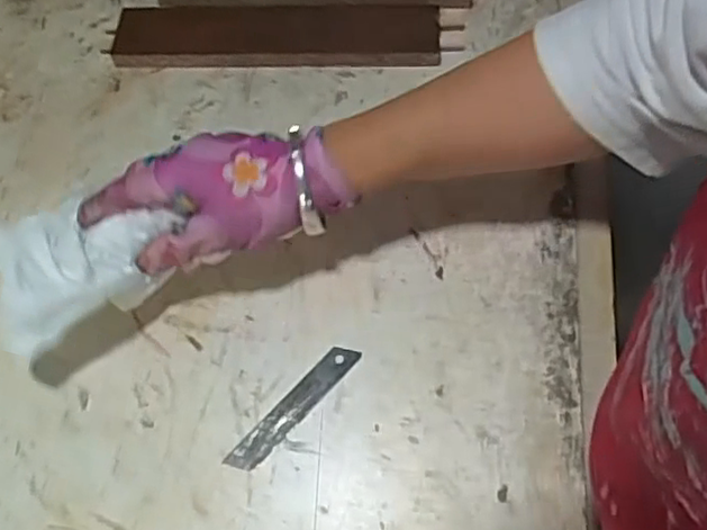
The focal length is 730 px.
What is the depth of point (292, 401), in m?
0.445
